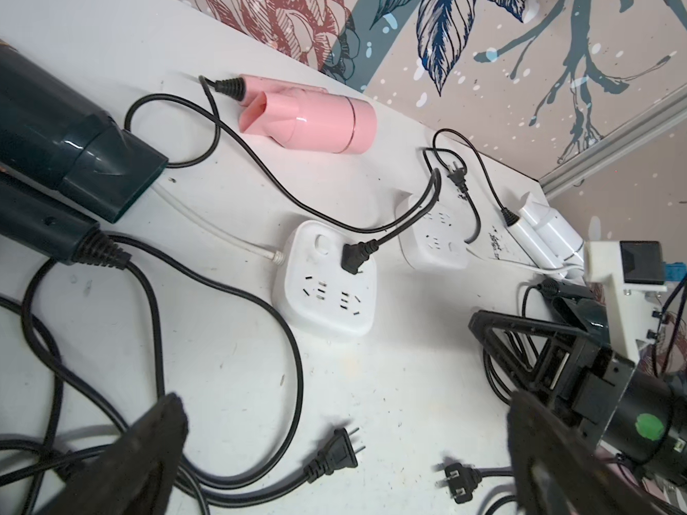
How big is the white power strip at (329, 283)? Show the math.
True span ≈ 9.7 cm
Edge pixels: (314, 333), (345, 235)
Span in pixels = √((345 - 314)² + (333 - 235)²) = 103 px
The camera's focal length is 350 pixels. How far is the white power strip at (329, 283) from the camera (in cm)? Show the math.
Depth = focal length · true span / span in pixels = 350 · 9.7 / 103 = 33.0 cm
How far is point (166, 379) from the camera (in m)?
0.243
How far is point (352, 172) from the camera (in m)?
0.469
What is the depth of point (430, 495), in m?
0.310
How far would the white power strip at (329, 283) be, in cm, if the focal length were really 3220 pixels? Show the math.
Depth = focal length · true span / span in pixels = 3220 · 9.7 / 103 = 303.2 cm
